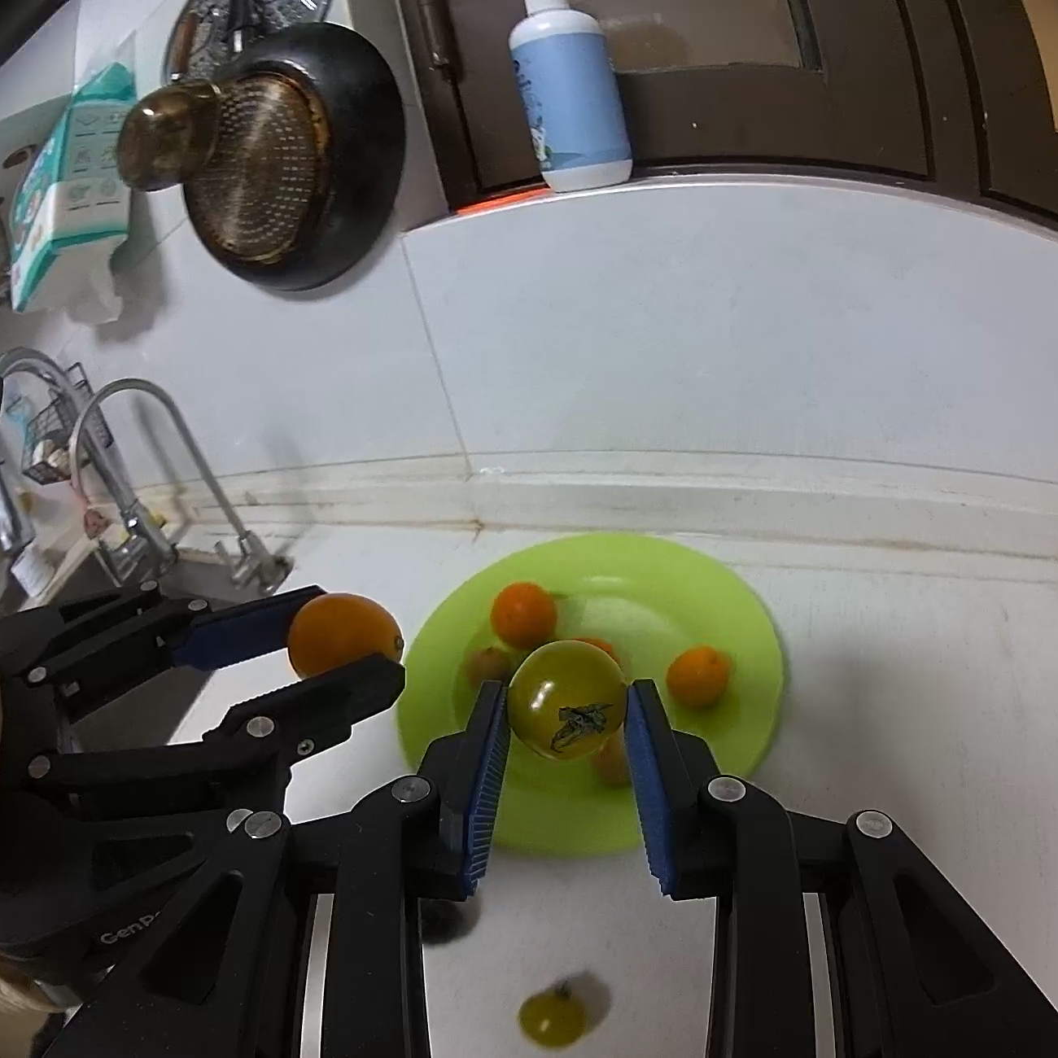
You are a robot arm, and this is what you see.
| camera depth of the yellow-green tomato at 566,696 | 110 mm |
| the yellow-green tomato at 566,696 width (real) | 29 mm |
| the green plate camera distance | 312 mm |
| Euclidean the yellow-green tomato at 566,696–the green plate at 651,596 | 209 mm |
